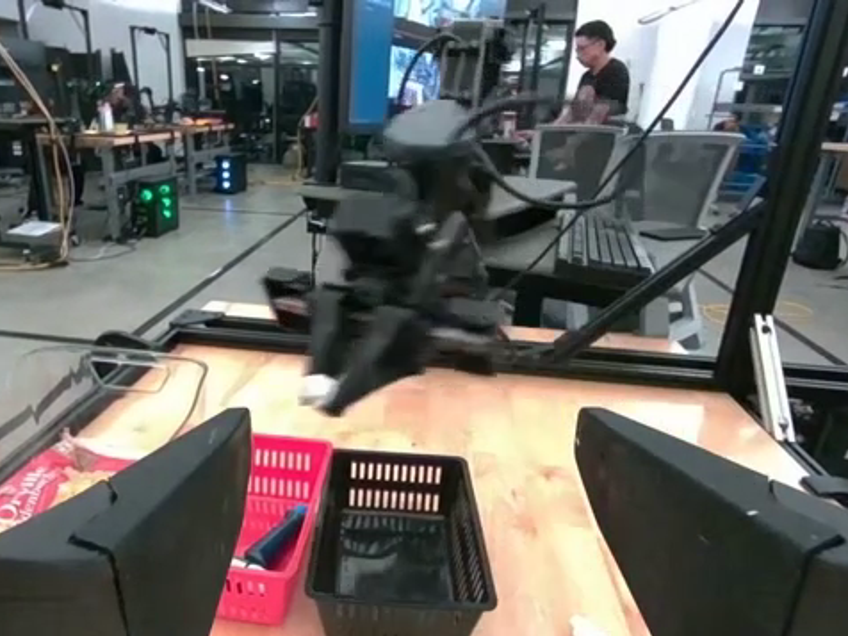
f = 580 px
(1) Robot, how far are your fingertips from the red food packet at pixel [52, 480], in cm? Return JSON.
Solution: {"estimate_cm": 42.7}
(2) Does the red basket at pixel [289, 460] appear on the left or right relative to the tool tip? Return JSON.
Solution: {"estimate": "left"}
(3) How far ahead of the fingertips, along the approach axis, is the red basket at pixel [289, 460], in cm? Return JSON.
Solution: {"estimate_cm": 32.0}
